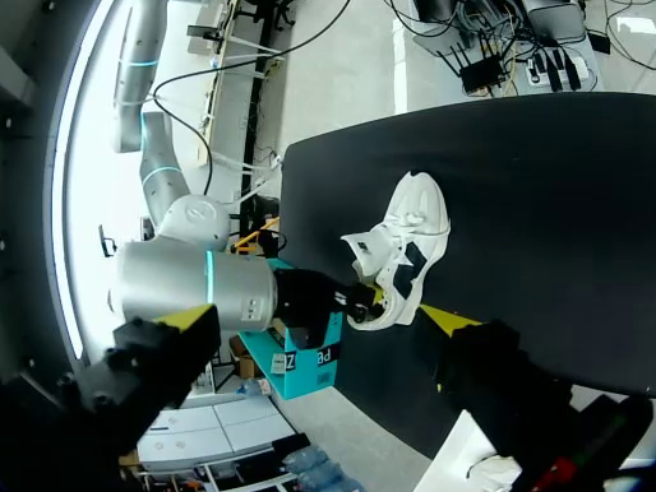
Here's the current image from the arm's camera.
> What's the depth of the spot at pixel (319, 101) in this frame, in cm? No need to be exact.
Roughly 205 centimetres from the viewpoint.
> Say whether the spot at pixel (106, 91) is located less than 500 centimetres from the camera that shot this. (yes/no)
Yes.
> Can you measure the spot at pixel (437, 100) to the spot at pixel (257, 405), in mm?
Roughly 3668 millimetres in a straight line.
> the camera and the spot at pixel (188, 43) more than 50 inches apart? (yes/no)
Yes.
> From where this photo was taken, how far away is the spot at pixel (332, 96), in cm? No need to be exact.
About 191 centimetres.
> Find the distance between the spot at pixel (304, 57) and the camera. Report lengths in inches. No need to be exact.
88 inches from the camera.
